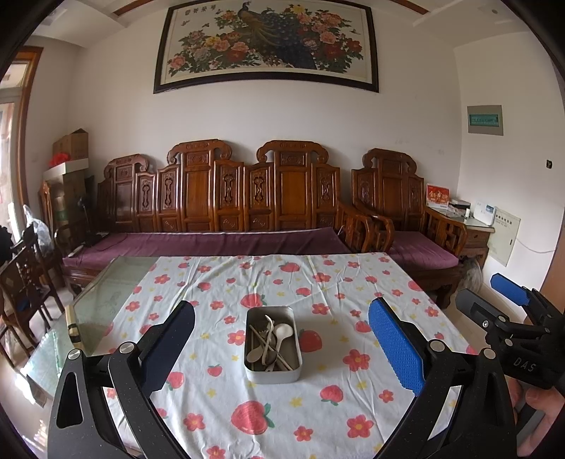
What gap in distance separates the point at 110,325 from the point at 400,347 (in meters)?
0.746

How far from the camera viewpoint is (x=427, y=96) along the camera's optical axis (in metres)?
1.325

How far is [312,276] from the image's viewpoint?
2.646 ft

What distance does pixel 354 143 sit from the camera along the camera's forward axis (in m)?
1.501

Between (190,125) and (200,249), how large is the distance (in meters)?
0.967

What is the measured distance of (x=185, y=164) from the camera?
4.751 feet

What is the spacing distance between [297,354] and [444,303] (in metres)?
1.409

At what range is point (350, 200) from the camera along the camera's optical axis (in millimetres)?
1621

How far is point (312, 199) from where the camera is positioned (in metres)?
1.545

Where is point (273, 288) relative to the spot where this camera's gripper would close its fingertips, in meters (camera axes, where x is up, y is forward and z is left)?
(-0.131, 0.599, 0.031)

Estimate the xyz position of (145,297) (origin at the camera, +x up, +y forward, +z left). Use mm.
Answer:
(-200, 632, 476)

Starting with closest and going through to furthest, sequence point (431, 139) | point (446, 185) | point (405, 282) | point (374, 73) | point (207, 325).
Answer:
1. point (207, 325)
2. point (405, 282)
3. point (374, 73)
4. point (431, 139)
5. point (446, 185)

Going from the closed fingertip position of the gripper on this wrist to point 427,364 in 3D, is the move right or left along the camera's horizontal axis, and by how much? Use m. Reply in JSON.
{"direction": "right", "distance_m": 0.055}

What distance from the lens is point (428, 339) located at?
47.5cm

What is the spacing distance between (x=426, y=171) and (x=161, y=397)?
7.309 feet

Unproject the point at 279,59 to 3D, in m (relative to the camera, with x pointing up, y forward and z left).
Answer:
(1.356, 1.211, 0.023)

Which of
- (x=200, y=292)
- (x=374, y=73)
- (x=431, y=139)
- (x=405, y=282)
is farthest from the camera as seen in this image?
(x=431, y=139)

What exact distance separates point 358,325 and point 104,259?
56.70 inches

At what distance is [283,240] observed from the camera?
137.8 centimetres

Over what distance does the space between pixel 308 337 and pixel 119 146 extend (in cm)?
201.5

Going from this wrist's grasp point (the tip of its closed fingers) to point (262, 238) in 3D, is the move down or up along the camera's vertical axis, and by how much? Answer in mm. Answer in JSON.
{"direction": "up", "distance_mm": 49}

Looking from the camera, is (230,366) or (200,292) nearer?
(230,366)

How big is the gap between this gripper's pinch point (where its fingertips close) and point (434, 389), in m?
0.100

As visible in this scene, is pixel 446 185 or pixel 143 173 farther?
pixel 446 185

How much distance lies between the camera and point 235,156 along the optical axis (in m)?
1.504

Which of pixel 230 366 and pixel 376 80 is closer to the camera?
pixel 230 366

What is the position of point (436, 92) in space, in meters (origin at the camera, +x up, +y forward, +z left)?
(1.405, 1.301, -1.468)
